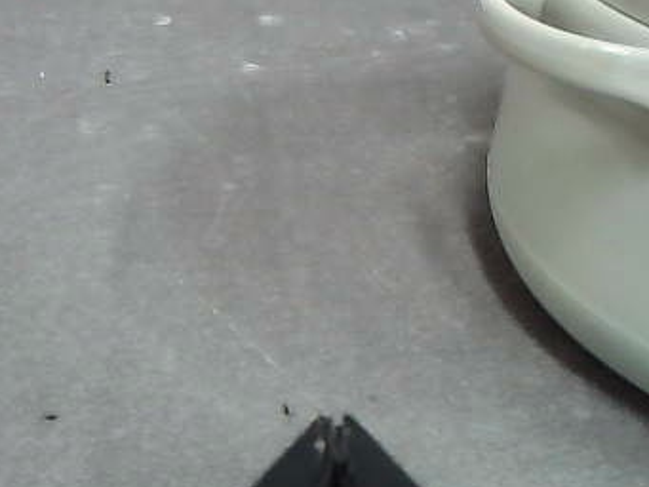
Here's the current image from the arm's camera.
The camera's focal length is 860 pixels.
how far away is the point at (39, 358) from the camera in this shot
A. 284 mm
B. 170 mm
A
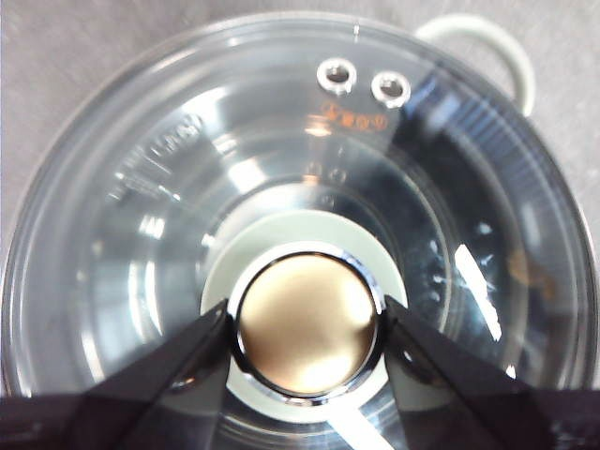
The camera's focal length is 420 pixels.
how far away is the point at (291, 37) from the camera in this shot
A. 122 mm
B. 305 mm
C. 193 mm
C
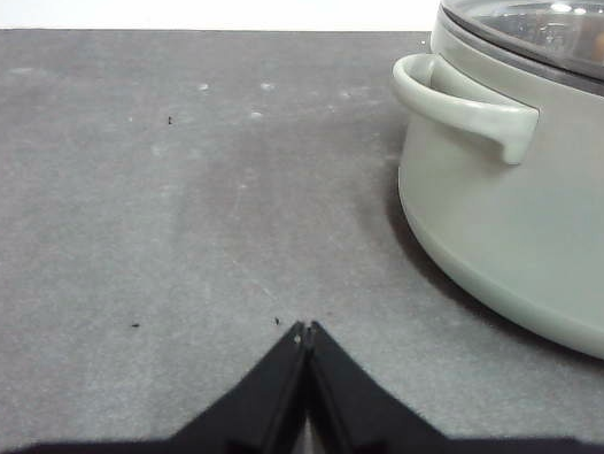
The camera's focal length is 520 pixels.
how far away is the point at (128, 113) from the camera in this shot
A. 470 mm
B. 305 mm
A
